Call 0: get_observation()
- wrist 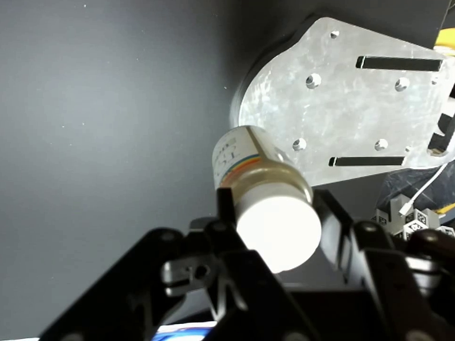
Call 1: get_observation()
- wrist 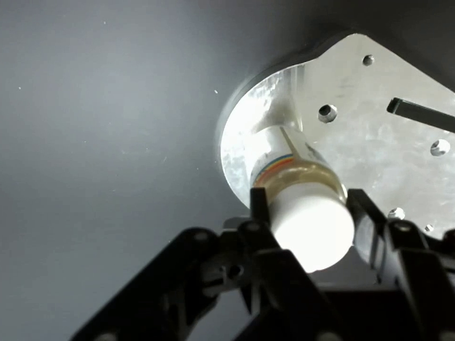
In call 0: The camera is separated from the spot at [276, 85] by 34 centimeters.
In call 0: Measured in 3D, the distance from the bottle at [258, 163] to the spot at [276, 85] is 19 centimeters.
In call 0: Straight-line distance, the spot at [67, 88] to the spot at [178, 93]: 11 centimeters.
